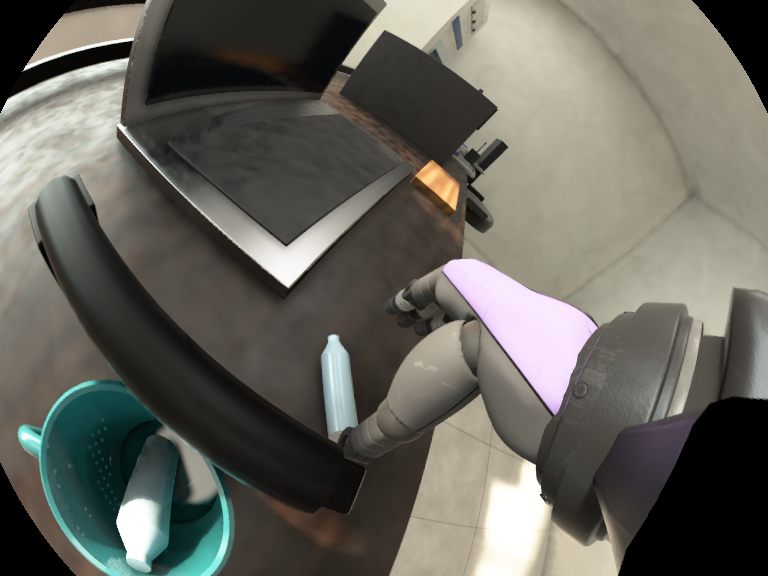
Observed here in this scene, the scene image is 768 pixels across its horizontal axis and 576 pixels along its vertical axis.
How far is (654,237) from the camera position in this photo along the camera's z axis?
75.99 inches

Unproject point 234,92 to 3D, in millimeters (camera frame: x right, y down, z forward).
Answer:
(-266, -348, 301)

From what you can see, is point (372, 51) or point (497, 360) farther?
point (372, 51)

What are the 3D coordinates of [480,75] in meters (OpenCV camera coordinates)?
(1.026, -2.259, 1.896)

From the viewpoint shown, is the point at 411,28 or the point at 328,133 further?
the point at 411,28

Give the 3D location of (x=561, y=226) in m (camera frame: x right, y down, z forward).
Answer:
(2.216, -0.768, 2.573)

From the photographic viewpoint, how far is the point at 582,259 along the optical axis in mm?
2685

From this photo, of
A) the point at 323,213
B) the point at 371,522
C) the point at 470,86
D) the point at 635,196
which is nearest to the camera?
the point at 371,522

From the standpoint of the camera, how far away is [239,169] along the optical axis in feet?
0.786

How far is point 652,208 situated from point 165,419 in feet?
13.558

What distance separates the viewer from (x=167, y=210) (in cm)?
18.5

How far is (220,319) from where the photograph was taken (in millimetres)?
176

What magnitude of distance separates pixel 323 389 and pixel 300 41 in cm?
57.0

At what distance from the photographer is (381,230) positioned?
385mm

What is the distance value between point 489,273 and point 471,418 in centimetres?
171.6

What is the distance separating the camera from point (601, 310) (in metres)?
2.361

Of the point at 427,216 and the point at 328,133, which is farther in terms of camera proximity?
the point at 427,216

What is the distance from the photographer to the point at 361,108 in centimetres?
83.4

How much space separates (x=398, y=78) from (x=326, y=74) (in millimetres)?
403

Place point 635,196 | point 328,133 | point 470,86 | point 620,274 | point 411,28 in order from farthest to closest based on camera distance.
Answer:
point 620,274 → point 635,196 → point 411,28 → point 470,86 → point 328,133

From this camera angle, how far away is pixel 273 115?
0.369 metres

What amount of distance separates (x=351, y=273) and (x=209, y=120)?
0.328 m

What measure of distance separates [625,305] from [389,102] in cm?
323.2
